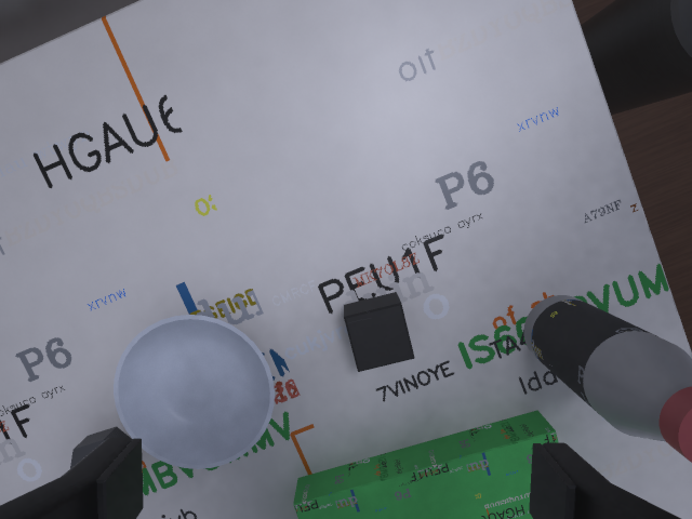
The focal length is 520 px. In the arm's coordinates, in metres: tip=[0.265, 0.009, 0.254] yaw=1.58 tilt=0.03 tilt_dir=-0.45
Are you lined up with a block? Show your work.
Block: pixel (377, 332)
Going straight down, the gripper lands at: (344, 297)
Offset right in the image ≈ 0.022 m
Offset up in the image ≈ -0.014 m
Image right, in the arm's axes = (cos(yaw), sin(yaw)) = (cos(1.58), sin(1.58)) = (-0.009, 1.000)
Image up, in the arm's axes = (-sin(yaw), cos(yaw)) = (-1.000, -0.009)
Move = offset right × image right + offset up × image up = 0.022 × (-0.009, 1.000) + (-0.014) × (-1.000, -0.009) = (0.014, 0.022) m
Target = tip + move = (0.265, 0.009) + (0.014, 0.022) = (0.279, 0.031) m
Distance to move = √(0.014² + 0.022²) = 0.026 m
Lined up (within 0.02 m)? 0.026 ≥ 0.02, so no
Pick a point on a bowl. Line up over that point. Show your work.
Bowl: pixel (194, 391)
Going straight down, the gripper lands at: (344, 297)
Offset right in the image ≈ -0.105 m
Offset up in the image ≈ -0.068 m
Image right, in the arm's axes = (cos(yaw), sin(yaw)) = (cos(1.58), sin(1.58)) = (-0.009, 1.000)
Image up, in the arm's axes = (-sin(yaw), cos(yaw)) = (-1.000, -0.009)
Move = offset right × image right + offset up × image up = -0.105 × (-0.009, 1.000) + (-0.068) × (-1.000, -0.009) = (0.069, -0.104) m
Target = tip + move = (0.265, 0.009) + (0.069, -0.104) = (0.334, -0.095) m
Distance to move = √(0.069² + (-0.104)²) = 0.125 m
Already lined up (within 0.02 m)? 0.125 ≥ 0.02, so no
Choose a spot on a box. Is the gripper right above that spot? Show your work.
Box: pixel (435, 477)
Going straight down, the gripper lands at: (344, 297)
Offset right in the image ≈ 0.062 m
Offset up in the image ≈ -0.112 m
Image right, in the arm's axes = (cos(yaw), sin(yaw)) = (cos(1.58), sin(1.58)) = (-0.009, 1.000)
Image up, in the arm's axes = (-sin(yaw), cos(yaw)) = (-1.000, -0.009)
Move = offset right × image right + offset up × image up = 0.062 × (-0.009, 1.000) + (-0.112) × (-1.000, -0.009) = (0.111, 0.063) m
Target = tip + move = (0.265, 0.009) + (0.111, 0.063) = (0.376, 0.072) m
Distance to move = √(0.111² + 0.063²) = 0.128 m
Lined up (within 0.02 m)? 0.128 ≥ 0.02, so no
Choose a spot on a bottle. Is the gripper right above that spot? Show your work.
Bottle: pixel (615, 369)
Going straight down, the gripper lands at: (344, 297)
Offset right in the image ≈ 0.131 m
Offset up in the image ≈ -0.009 m
Image right, in the arm's axes = (cos(yaw), sin(yaw)) = (cos(1.58), sin(1.58)) = (-0.009, 1.000)
Image up, in the arm's axes = (-sin(yaw), cos(yaw)) = (-1.000, -0.009)
Move = offset right × image right + offset up × image up = 0.131 × (-0.009, 1.000) + (-0.009) × (-1.000, -0.009) = (0.008, 0.131) m
Target = tip + move = (0.265, 0.009) + (0.008, 0.131) = (0.273, 0.140) m
Distance to move = √(0.008² + 0.131²) = 0.131 m
Lined up (within 0.02 m)? 0.131 ≥ 0.02, so no
